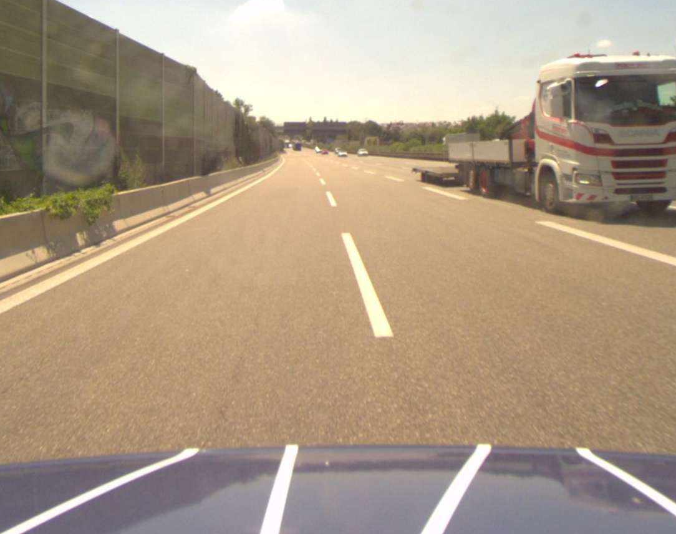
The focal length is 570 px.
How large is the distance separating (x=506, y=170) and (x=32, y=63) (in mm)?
12186

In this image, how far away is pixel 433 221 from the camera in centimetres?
1350

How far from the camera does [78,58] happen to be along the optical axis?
1344cm

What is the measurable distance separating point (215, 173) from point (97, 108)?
1278cm

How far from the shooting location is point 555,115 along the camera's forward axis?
15998 mm

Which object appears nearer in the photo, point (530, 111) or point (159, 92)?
point (530, 111)

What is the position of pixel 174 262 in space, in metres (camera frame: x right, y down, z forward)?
(-2.66, -0.10, 9.03)

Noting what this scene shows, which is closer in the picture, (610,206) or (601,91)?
(601,91)

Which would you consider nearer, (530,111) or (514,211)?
(530,111)

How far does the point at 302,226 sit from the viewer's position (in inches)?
505

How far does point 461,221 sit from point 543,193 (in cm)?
229

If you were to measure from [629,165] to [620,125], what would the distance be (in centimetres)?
99

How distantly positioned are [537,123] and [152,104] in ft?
41.0

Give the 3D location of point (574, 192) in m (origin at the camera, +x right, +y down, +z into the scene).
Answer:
(5.60, -1.88, 14.06)

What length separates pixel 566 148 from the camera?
543 inches

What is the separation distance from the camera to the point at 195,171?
24.1 meters

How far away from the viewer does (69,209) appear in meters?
9.53

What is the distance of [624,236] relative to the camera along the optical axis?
1074 centimetres

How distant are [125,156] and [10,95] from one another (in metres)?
5.87

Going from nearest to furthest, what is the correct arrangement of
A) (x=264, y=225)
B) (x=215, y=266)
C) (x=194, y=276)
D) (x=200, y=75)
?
1. (x=194, y=276)
2. (x=215, y=266)
3. (x=264, y=225)
4. (x=200, y=75)

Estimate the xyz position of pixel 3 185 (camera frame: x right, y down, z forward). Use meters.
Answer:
(-6.90, -1.65, 11.00)

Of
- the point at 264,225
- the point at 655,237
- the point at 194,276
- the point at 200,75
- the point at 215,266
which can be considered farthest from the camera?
the point at 200,75

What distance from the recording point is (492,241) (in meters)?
10.6
